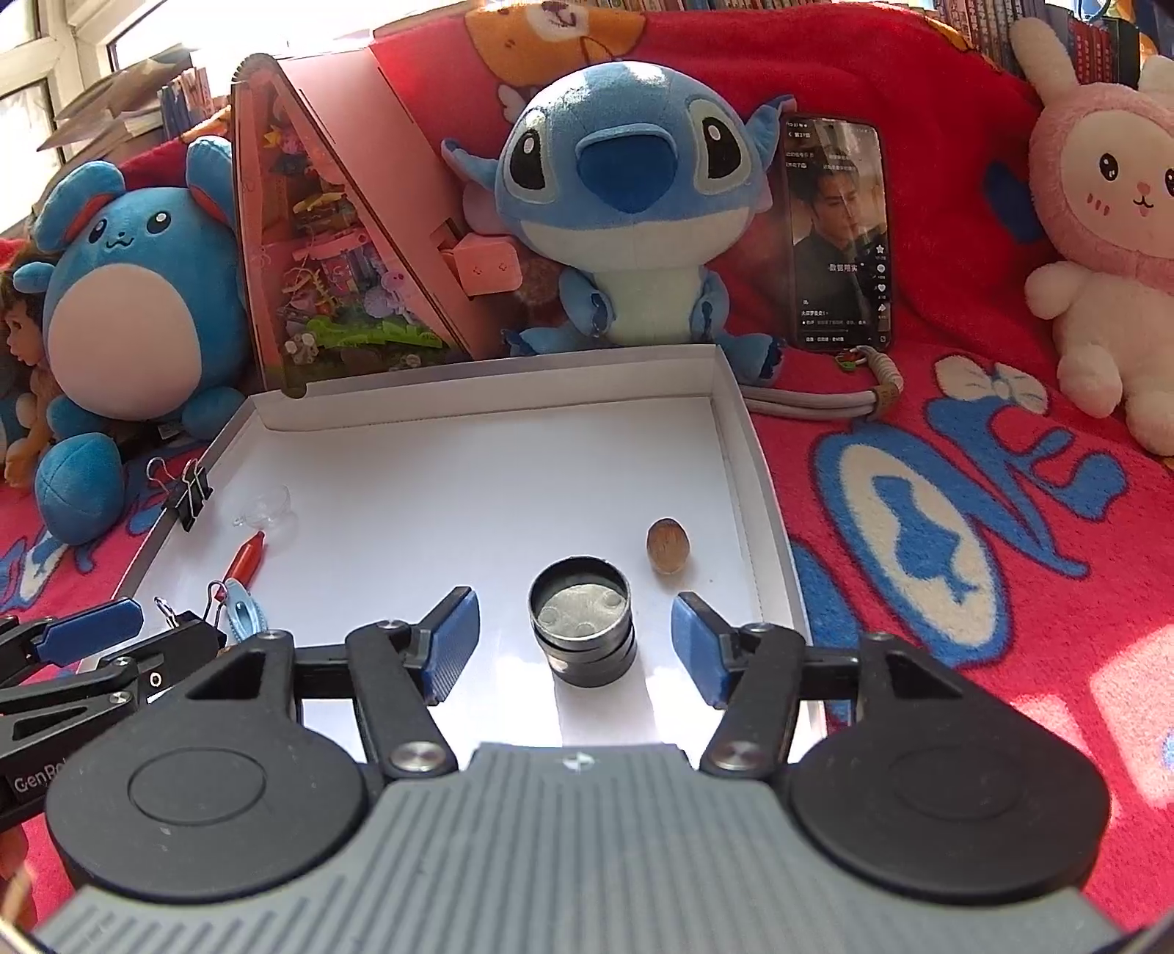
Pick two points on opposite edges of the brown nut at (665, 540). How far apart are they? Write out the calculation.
Physical span ≈ 2.2 cm
Opposite edges: (661, 520), (674, 573)
Span in pixels = √((674 - 661)² + (573 - 520)²) = 55 px
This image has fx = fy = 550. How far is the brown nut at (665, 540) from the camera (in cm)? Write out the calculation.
Depth = focal length × physical span / span in pixels = 550 × 2.2 / 55 = 22.0 cm
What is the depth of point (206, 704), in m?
0.057
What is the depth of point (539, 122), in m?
0.235
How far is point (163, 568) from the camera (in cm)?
22.5
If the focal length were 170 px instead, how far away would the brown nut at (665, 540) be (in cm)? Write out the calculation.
Depth = focal length × physical span / span in pixels = 170 × 2.2 / 55 = 6.8 cm
